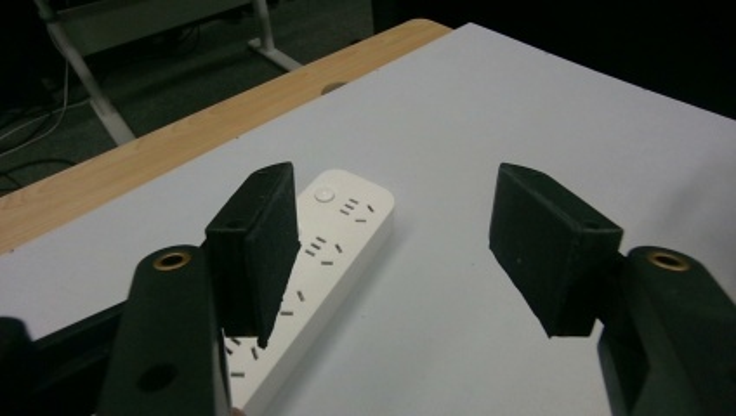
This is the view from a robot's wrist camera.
Comparing how far the spot at [51, 163] and the spot at [460, 240] are from the camera, the farther is the spot at [51, 163].
The scene depth at the spot at [591, 139] is 386 millimeters.
In this image, the depth of the spot at [25, 54] is roughly 1392 millimeters.
Looking at the spot at [431, 221] and the spot at [485, 71], the camera sits closer to the spot at [431, 221].
